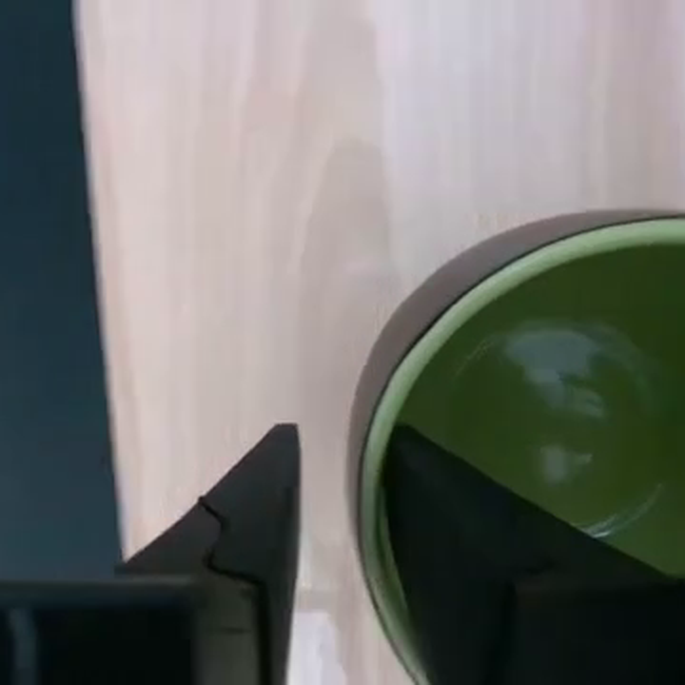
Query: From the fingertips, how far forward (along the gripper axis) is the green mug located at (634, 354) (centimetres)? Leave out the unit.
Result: 3.2
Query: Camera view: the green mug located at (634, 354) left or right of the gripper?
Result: right
